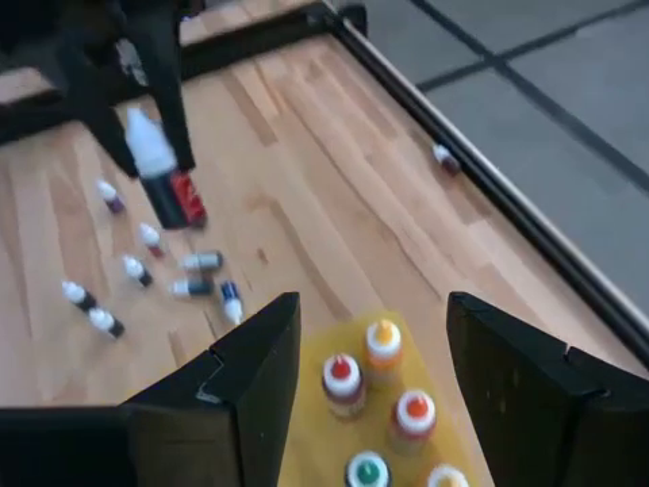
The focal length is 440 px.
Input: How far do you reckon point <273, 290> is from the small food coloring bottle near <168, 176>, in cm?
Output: 33.0 cm
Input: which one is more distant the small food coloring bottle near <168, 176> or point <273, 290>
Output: point <273, 290>
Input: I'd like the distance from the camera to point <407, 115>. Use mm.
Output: 630 mm
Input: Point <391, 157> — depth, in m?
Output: 0.587 m
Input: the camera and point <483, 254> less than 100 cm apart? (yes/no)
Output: yes
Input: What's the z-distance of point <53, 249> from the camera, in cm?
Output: 54.6 cm
